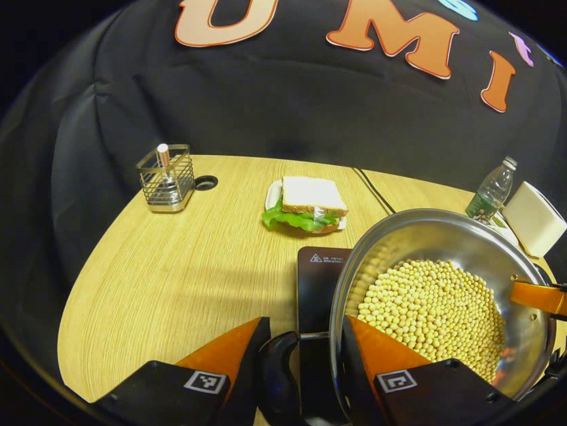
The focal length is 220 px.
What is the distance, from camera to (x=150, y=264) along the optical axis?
23.9cm

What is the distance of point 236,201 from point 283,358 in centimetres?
30.2

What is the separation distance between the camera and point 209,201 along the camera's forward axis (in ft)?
1.156

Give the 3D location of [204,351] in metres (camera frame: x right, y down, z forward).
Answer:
(-0.042, 0.079, 0.085)

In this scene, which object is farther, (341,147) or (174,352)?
(341,147)

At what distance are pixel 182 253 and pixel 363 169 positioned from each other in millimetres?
508

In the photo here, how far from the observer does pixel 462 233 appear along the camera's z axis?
17.4 cm

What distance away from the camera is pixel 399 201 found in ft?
1.399

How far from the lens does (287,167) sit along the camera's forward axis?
47.6cm

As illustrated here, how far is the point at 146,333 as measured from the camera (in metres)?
0.165

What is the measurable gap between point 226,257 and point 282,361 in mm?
194

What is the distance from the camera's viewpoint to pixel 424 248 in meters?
0.187

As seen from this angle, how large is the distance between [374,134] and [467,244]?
0.409 metres

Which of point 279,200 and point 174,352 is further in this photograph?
point 279,200

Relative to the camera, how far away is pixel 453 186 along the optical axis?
572 millimetres

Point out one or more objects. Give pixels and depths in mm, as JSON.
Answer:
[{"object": "sandwich", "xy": [307, 203], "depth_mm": 313}, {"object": "induction cooktop", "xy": [317, 276], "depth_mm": 202}, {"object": "soybeans", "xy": [431, 313], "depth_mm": 140}, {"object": "table", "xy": [170, 282], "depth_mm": 224}]

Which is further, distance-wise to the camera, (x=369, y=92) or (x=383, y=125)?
(x=383, y=125)

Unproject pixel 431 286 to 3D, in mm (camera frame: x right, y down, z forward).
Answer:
(144, 80, 165)
